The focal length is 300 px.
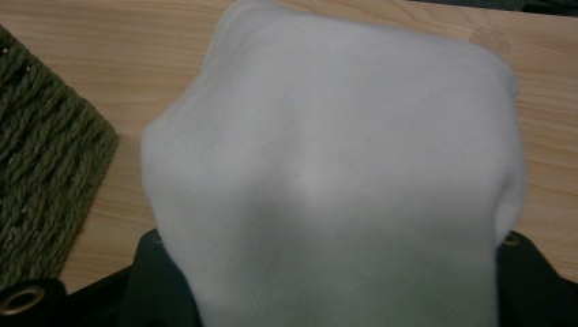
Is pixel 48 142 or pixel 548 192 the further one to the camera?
pixel 548 192

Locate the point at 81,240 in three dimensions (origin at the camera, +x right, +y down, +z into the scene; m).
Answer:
(-0.102, 0.038, 0.145)

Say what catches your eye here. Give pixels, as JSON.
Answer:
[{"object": "cloth", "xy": [334, 150]}]

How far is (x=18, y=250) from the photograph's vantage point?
0.384 ft

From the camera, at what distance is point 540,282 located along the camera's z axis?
2.46 inches

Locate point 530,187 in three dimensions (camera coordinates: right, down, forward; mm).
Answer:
(125, 12, 151)

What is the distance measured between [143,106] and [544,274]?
0.622 feet

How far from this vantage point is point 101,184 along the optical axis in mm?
156

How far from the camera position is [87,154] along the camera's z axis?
0.474ft

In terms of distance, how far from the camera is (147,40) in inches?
7.75

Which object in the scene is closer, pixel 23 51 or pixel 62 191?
pixel 23 51

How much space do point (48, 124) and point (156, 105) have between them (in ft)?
0.20

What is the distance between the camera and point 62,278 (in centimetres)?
13.8

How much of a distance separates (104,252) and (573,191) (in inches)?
9.29

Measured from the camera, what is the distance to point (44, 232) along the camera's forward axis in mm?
126

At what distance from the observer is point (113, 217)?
149 millimetres

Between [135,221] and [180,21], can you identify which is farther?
[180,21]

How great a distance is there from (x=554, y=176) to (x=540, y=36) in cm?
10.0
